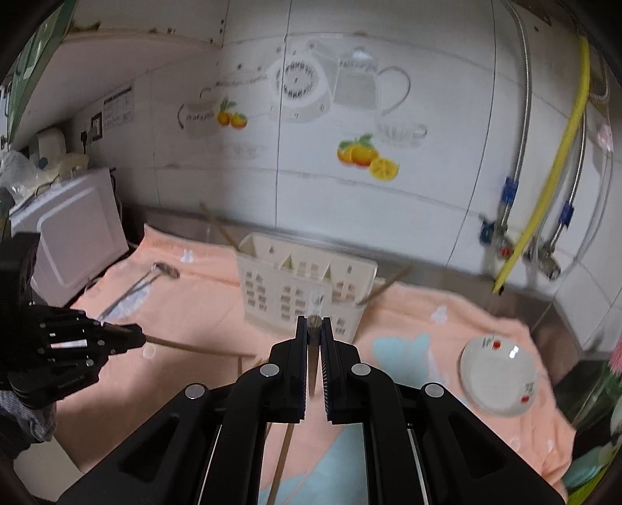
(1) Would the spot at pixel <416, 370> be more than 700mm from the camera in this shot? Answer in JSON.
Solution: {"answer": false}
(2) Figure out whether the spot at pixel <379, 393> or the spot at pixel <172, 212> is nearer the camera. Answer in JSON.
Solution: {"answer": "spot at pixel <379, 393>"}
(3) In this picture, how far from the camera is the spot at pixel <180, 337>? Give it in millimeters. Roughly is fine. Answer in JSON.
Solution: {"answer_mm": 351}
